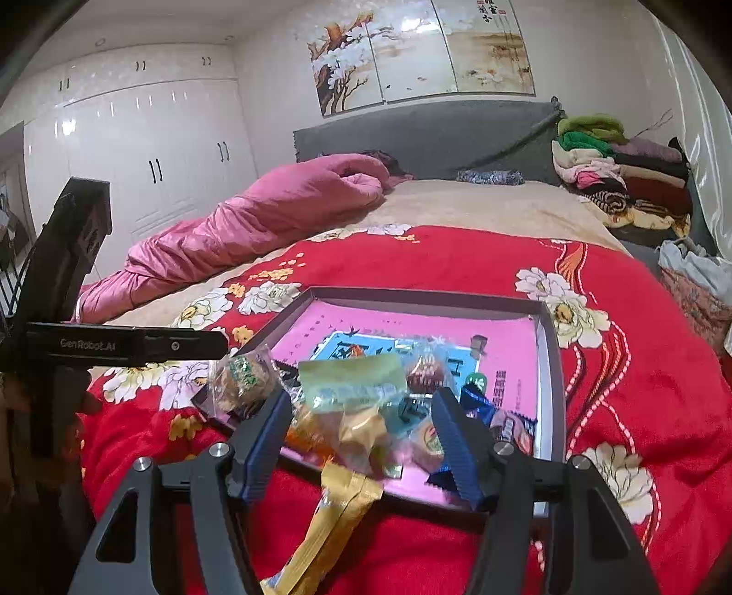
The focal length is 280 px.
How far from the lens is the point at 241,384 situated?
0.694ft

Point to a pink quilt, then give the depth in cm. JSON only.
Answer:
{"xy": [257, 228], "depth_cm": 76.2}

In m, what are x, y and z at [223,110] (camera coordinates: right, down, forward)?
(-1.487, -2.022, 2.218)

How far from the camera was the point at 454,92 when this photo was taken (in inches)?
65.66

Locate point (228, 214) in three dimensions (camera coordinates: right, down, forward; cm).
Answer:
(-40.0, -24.9, 73.6)

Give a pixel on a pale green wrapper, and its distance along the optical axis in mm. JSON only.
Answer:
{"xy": [353, 375], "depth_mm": 199}

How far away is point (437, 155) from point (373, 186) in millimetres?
957

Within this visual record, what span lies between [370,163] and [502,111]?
3.687ft

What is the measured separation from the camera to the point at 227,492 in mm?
56

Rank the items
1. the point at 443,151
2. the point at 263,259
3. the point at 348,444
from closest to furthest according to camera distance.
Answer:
the point at 348,444
the point at 263,259
the point at 443,151

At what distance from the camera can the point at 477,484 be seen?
0.061m

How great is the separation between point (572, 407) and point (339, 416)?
180 millimetres

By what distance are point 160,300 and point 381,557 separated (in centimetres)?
81.3

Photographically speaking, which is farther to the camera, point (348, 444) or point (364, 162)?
point (364, 162)

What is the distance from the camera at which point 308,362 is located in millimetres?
191

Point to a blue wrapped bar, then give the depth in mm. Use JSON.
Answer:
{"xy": [477, 403], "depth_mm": 155}

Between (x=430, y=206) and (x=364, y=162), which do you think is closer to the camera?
(x=430, y=206)

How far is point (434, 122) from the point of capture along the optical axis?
1.726 metres

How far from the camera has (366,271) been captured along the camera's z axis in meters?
0.481

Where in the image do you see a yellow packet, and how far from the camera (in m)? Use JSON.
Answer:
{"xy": [335, 518], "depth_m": 0.114}

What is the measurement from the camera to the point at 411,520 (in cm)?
12.5
